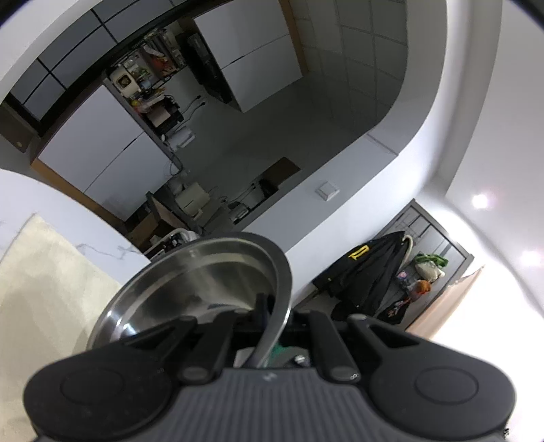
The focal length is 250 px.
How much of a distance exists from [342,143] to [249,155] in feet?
3.07

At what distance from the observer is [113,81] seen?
3.559 feet

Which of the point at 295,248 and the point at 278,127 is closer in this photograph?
the point at 295,248

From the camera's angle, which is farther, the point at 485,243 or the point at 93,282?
the point at 485,243

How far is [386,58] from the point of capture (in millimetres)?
1188

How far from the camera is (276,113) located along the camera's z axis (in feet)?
8.17

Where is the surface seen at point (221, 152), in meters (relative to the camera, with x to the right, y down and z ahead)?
(-0.496, -0.910, 2.483)

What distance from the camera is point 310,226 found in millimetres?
1126

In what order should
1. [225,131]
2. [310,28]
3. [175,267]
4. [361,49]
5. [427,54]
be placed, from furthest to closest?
[225,131] → [310,28] → [361,49] → [427,54] → [175,267]

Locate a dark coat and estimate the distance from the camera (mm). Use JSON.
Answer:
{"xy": [371, 272], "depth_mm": 1558}

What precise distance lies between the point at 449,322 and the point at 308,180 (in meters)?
1.10

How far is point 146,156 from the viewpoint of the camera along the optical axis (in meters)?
1.55

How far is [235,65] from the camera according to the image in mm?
1520

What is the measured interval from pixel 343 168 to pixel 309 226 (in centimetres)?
36.2

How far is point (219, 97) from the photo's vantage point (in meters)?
1.78

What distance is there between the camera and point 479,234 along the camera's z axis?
5.080 feet

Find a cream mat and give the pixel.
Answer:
(44,289)

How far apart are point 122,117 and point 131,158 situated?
32.6 centimetres

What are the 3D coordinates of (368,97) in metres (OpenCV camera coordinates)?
(0.785, -1.127, 1.645)
